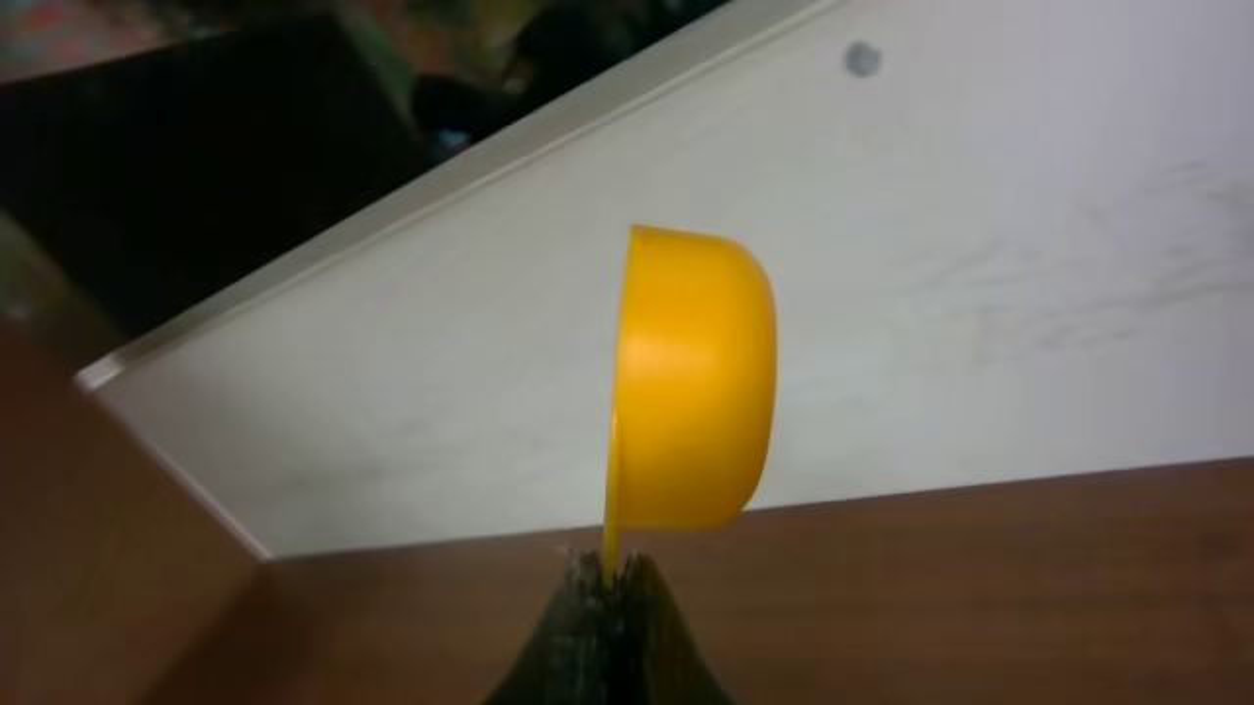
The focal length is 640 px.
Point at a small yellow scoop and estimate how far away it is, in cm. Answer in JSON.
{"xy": [694, 371], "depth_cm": 10.0}
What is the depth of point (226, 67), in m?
1.09
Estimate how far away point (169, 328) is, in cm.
78.8
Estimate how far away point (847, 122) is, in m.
0.38
